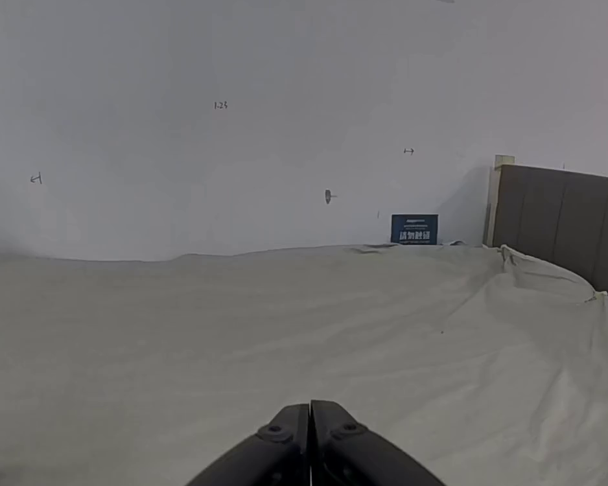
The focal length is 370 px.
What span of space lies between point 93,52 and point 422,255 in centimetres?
121.8

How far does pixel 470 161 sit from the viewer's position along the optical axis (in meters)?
1.219

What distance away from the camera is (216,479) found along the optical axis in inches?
2.56

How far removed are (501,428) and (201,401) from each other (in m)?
0.387

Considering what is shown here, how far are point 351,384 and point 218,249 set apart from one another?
2.565ft

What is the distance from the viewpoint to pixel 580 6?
3.639 feet

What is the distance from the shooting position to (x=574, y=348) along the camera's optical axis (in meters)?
0.519

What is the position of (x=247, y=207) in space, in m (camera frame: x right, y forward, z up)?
(-0.177, 1.149, 0.111)

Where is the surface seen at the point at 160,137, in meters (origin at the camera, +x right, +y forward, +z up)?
(-0.444, 1.058, 0.324)

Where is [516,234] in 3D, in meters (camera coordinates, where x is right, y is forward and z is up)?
(0.667, 1.033, 0.026)

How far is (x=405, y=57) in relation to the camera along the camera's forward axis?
3.610ft

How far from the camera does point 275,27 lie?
1.023 m

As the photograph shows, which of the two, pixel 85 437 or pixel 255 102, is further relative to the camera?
pixel 255 102

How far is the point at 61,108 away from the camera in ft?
3.219

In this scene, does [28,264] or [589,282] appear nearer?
[589,282]

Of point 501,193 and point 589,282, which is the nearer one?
point 589,282

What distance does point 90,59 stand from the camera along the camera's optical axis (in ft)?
3.142

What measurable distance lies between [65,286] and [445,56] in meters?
1.359

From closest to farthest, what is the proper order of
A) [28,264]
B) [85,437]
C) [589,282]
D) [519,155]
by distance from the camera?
[85,437] → [589,282] → [28,264] → [519,155]

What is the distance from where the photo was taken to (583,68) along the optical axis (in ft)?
3.886

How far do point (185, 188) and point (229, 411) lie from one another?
82.4 cm

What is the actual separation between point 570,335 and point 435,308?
27.8cm

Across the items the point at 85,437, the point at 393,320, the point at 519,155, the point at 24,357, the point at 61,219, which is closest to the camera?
the point at 85,437
